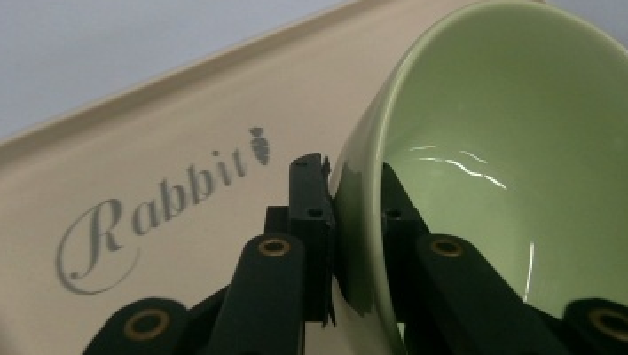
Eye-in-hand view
Is the bowl @ (534,173) less than 200 millimeters out from the lens? Return a boolean. Answer: True
Is point (187,66) less than 100 millimeters out from the lens? Return a boolean. Answer: False
Is point (540,61) less than 200 millimeters out from the lens? Return a boolean. Answer: True
